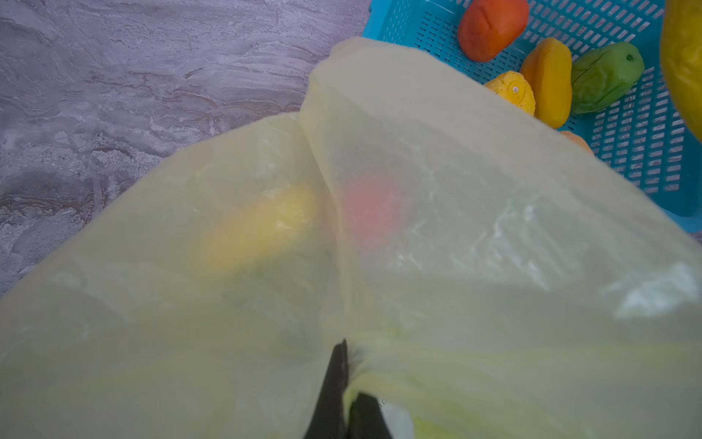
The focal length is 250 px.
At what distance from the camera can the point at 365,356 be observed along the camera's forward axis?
3.30 inches

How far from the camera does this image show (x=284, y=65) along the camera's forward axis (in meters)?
0.308

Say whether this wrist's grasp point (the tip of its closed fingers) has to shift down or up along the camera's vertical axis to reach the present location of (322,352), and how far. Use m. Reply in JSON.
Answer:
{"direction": "down", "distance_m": 0.085}

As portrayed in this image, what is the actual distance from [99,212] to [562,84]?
1.773ft

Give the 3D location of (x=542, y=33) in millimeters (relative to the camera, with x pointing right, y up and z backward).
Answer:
(265, 232, -336)

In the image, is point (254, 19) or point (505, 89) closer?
point (505, 89)

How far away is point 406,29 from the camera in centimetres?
33.1

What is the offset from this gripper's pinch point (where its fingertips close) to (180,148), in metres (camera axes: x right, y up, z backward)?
(-0.187, 0.120, -0.182)

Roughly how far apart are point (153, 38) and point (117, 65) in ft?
0.162

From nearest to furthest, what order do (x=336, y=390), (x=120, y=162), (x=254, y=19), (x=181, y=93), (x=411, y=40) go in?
(x=336, y=390)
(x=120, y=162)
(x=181, y=93)
(x=254, y=19)
(x=411, y=40)

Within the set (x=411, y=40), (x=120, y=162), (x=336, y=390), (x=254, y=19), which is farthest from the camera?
(x=411, y=40)

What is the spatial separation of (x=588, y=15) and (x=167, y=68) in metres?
0.517

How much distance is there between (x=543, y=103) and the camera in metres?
0.297

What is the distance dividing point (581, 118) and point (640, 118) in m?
0.059

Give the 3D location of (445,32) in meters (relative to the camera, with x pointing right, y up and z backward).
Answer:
(0.135, 0.239, -0.345)

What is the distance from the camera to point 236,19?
310 millimetres

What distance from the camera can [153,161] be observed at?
269mm

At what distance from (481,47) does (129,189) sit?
440 millimetres

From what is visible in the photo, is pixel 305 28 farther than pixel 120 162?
Yes

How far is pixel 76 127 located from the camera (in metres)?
0.265

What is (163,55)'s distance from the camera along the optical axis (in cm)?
29.0

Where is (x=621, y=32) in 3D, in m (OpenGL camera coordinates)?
(0.342, 0.214, -0.308)

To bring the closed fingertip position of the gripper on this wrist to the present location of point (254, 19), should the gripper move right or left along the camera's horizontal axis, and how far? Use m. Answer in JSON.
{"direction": "left", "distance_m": 0.119}

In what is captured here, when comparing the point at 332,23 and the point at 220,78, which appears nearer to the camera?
the point at 220,78

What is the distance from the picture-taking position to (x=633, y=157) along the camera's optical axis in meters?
0.287

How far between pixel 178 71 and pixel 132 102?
0.059 m

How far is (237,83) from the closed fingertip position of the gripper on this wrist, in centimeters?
31.3
